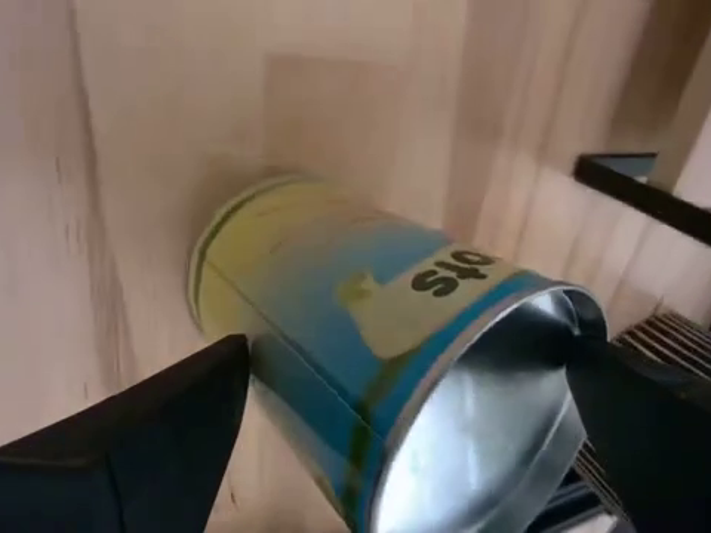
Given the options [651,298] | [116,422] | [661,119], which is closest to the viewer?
[116,422]

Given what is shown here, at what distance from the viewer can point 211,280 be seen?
5.19 inches

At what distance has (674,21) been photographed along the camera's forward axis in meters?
0.187

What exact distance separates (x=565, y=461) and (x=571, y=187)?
0.130 metres

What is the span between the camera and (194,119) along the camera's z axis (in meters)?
0.137

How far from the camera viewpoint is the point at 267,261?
11.4 centimetres

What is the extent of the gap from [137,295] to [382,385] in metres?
0.109

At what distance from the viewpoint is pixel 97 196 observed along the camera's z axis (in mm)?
137

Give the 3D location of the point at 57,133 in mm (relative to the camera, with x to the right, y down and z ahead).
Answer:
(-78, -34, 126)

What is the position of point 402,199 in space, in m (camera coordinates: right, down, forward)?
(0.017, -0.025, 0.178)

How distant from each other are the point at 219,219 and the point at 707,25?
8.37 inches

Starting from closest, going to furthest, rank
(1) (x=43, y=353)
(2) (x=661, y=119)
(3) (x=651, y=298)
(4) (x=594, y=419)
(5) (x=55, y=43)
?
(4) (x=594, y=419) < (5) (x=55, y=43) < (1) (x=43, y=353) < (2) (x=661, y=119) < (3) (x=651, y=298)

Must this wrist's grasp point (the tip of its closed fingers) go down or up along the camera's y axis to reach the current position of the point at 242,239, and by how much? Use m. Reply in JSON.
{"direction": "up", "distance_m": 0.026}

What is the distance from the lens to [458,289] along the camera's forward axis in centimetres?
8.4

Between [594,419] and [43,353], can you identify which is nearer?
[594,419]

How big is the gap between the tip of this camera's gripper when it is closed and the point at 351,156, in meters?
0.078

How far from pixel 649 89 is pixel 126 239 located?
0.697 ft

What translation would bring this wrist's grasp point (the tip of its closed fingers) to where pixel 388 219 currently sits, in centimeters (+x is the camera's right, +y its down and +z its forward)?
(-0.6, -3.0, 0.5)

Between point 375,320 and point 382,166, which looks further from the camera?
point 382,166

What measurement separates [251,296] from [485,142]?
4.44 inches

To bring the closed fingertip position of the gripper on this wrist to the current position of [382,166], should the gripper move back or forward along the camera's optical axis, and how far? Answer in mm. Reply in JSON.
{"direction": "forward", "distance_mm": 59}

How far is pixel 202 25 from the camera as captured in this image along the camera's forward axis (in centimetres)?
12.7

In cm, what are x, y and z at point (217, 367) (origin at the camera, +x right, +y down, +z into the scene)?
(-2.5, 1.8, 8.8)

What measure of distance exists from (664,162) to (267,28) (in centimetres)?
15.1

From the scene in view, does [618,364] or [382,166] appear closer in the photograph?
[618,364]

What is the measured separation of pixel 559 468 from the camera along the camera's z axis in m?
0.121

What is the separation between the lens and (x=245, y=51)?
0.438 feet
